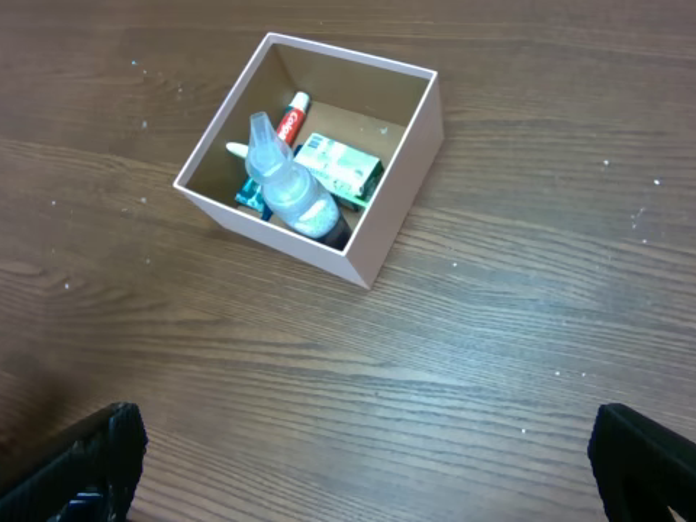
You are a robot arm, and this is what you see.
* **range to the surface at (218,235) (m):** 0.53
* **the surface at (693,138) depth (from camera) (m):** 0.44
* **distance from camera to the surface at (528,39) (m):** 0.52
